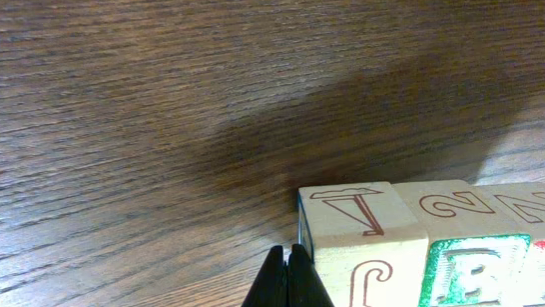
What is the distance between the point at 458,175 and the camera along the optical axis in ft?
0.436

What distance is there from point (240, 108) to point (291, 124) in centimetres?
1.7

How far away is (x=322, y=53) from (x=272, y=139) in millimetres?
29

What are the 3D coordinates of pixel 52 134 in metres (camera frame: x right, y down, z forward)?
(-0.052, -0.005, 0.080)

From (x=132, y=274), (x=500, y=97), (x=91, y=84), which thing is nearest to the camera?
(x=91, y=84)

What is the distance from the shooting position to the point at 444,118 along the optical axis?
0.118 metres

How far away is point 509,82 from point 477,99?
0.056 feet

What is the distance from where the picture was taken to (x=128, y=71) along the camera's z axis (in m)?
0.080

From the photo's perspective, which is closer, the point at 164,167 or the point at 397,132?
the point at 164,167

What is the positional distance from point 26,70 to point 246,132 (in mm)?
53

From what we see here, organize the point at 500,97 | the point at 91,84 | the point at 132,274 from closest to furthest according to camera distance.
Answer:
1. the point at 91,84
2. the point at 132,274
3. the point at 500,97

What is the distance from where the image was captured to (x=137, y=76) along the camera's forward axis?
0.266 ft

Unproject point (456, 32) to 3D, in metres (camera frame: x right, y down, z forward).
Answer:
(0.063, -0.041, 0.106)

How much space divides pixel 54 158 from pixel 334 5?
0.083m

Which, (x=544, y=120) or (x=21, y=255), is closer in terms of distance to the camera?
(x=21, y=255)

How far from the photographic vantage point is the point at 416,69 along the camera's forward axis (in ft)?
0.348

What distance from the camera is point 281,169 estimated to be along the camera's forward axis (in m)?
0.104

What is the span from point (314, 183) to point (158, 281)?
59 millimetres

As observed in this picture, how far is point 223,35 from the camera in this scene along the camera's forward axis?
83 millimetres

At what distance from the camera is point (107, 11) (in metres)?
0.074

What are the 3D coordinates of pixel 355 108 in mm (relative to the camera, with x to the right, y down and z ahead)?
(27, -15, 104)

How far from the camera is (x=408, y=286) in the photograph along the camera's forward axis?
8.7cm
